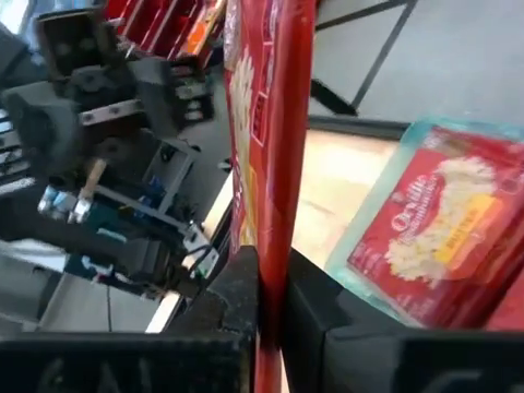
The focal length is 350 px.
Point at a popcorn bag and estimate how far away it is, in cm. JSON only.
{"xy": [468, 203], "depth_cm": 27.6}
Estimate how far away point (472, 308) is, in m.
0.26
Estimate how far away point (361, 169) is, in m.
0.46
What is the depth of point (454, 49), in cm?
149.3
